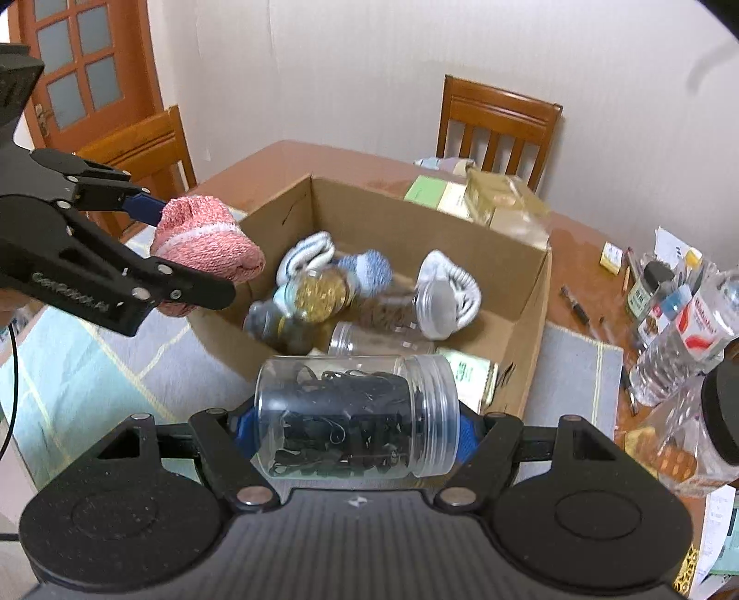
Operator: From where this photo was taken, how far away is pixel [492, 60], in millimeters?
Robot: It's about 806 millimeters away.
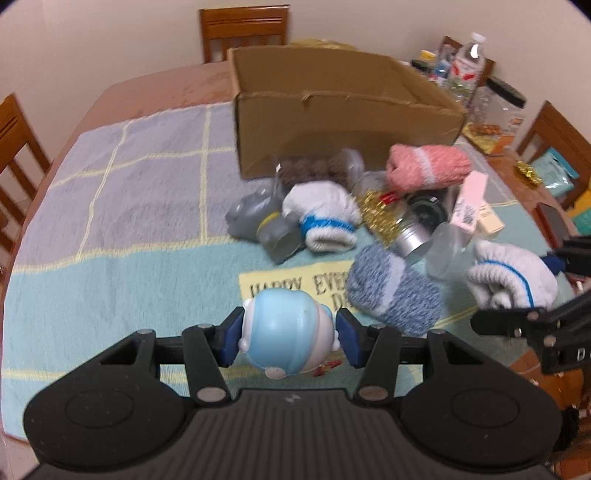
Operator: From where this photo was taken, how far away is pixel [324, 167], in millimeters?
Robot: It's about 280 millimeters away.
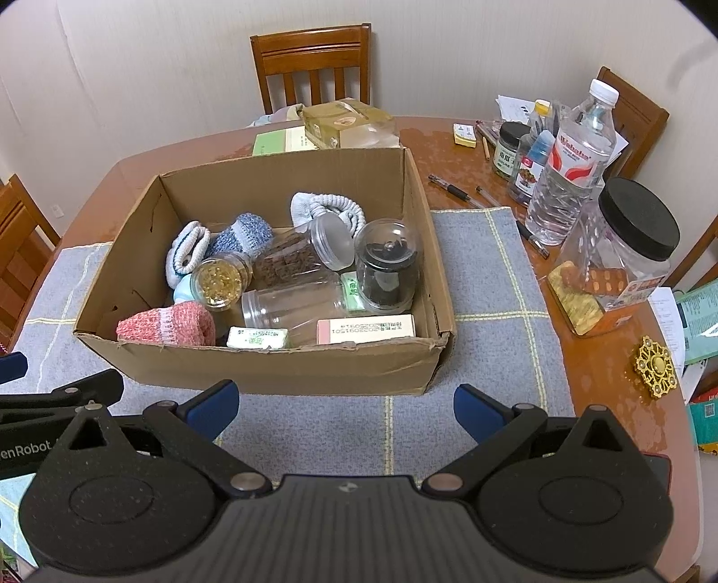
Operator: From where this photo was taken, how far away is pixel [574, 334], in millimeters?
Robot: It's about 301 millimeters away.
